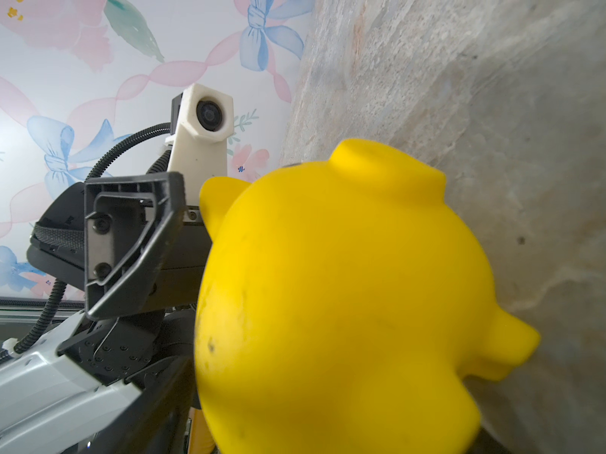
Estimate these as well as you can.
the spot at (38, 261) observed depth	181 millimeters
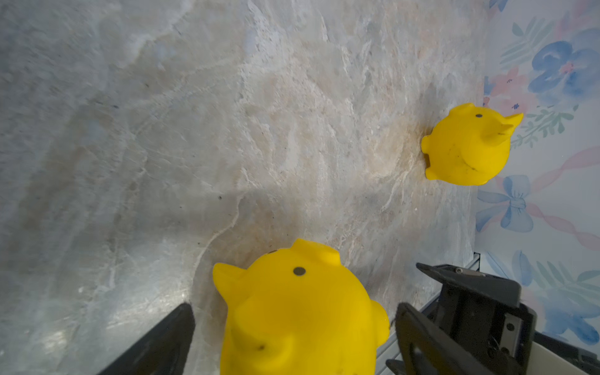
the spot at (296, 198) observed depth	203 millimeters
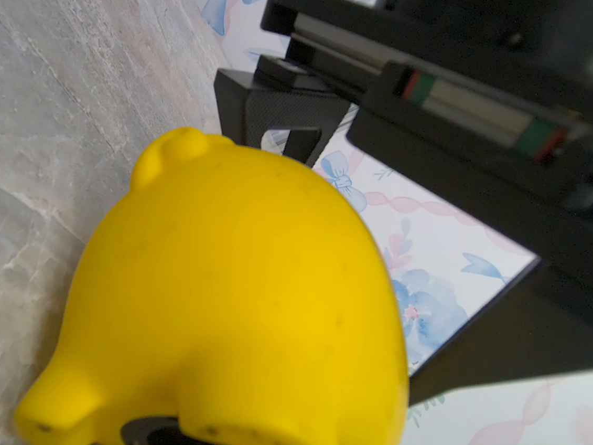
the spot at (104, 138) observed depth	156 millimeters
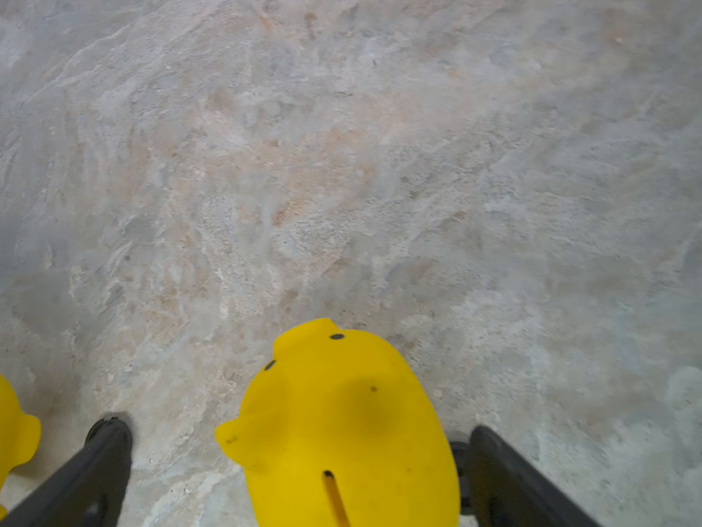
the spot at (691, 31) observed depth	300 millimeters
